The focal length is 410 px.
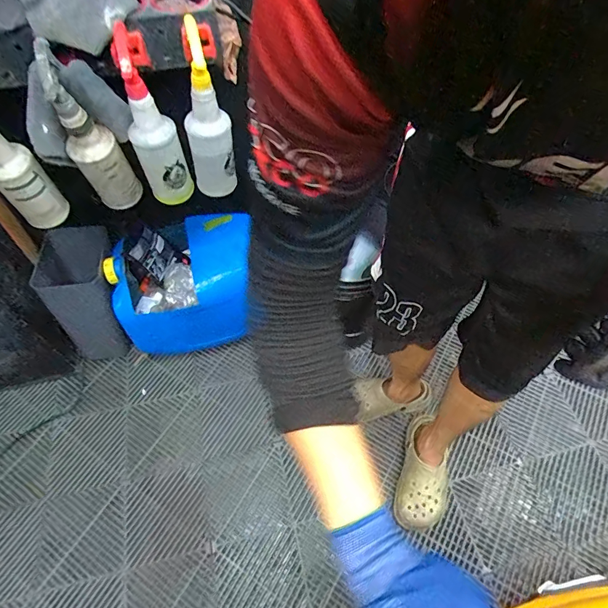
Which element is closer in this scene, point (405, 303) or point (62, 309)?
point (405, 303)

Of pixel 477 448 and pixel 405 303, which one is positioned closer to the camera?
pixel 405 303

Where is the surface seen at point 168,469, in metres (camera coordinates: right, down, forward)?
(-0.339, 0.414, 1.027)

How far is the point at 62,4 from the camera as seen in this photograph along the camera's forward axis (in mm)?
578

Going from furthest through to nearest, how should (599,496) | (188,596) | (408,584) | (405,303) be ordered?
(599,496) → (188,596) → (405,303) → (408,584)

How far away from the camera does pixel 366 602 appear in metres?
0.33

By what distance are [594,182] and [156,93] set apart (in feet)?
2.08

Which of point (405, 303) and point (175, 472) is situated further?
point (175, 472)

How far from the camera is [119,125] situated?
705mm

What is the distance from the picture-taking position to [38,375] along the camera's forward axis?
1.09 meters

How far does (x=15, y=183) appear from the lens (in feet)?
2.31

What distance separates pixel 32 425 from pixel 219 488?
53.2cm

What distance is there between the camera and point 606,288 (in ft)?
1.70

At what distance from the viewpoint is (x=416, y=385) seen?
105.4 cm

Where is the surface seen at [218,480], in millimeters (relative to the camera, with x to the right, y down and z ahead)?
(-213, 438, 1014)

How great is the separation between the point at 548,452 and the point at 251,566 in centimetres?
77.1

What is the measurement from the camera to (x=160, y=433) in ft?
3.51

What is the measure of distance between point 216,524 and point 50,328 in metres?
0.63

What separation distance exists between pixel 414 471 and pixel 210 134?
853 millimetres

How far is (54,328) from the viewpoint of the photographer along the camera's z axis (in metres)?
1.04

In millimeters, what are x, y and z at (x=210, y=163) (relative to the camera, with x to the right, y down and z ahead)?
(-178, -267, 778)

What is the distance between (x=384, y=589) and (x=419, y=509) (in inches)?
27.03

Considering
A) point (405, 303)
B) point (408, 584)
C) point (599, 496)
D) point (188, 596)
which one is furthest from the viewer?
point (599, 496)
